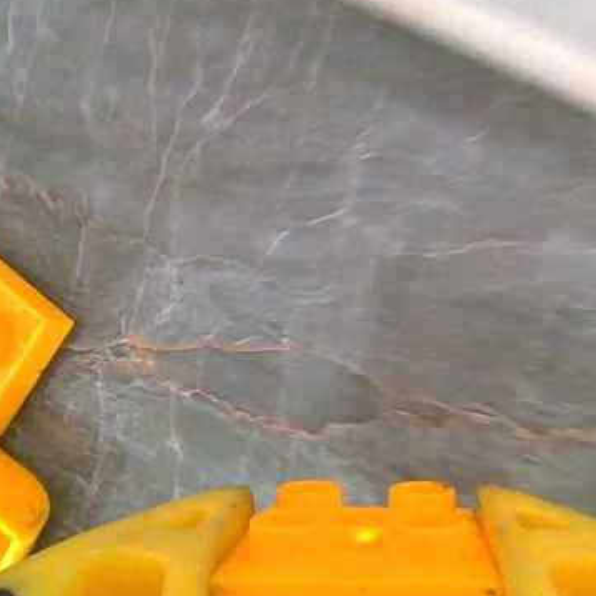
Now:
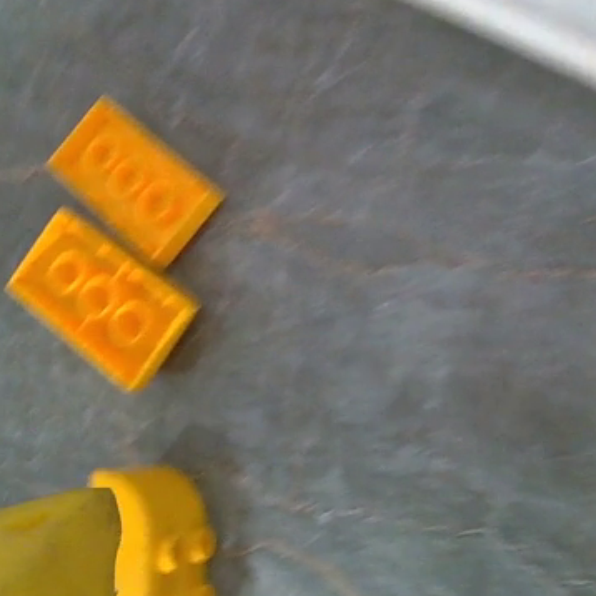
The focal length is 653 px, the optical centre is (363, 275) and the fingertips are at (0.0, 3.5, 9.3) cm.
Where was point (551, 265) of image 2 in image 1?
[591, 421]
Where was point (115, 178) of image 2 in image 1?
out of view
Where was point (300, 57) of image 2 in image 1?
[174, 81]
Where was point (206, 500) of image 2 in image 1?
out of view
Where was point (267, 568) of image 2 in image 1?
out of view
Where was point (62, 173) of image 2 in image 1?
out of view
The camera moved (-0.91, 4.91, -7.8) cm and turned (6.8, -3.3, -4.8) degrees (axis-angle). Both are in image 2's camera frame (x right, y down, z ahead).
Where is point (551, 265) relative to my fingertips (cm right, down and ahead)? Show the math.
Match in image 1: (591, 421)
Lens distortion: small
With the camera's turn undone = (591, 421) rotated by (-6.8, 3.3, 4.8) degrees = (626, 531)
Shift in y = 531 − 265 = 266 px
Pixels from centre = 531 − 275 = 256 px
Depth = (focal length × move down − pixels from centre × move ahead) ÷ shift = (653 × 4.91 − 256 × (-7.8)) ÷ 266 = (3206.23 − (-1996.8)) ÷ 266 = 5203.03 ÷ 266 = 19.6 cm
Right of the camera = (x − centre x) × depth ÷ focal length = (551 − 363) × 19.6 ÷ 653 = 5.6 cm
Down from the camera = (y − centre y) × depth ÷ focal length = (265 − 275) × 19.6 ÷ 653 = -0.3 cm
From the fingertips = (right, down, depth) − fingertips = (5.6, -0.3, 19.6) − (0.0, 3.5, 9.3) = (5.6, -3.8, 10.3) cm
Between the fingers? no
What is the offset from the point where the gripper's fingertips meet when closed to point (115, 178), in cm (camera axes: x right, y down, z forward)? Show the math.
Match in image 1: out of view, so can't triangulate
Estimated depth ≈ 23.1 cm
Right of the camera = (x − centre x) × depth ÷ focal length = (115 − 363) × 23.1 ÷ 653 = -8.8 cm
Down from the camera = (y − centre y) × depth ÷ focal length = (178 − 275) × 23.1 ÷ 653 = -3.4 cm
From the fingertips = (right, down, depth) − fingertips = (-8.8, -3.4, 23.1) − (0.0, 3.5, 9.3) = (-8.8, -6.9, 13.8) cm
Between the fingers? no
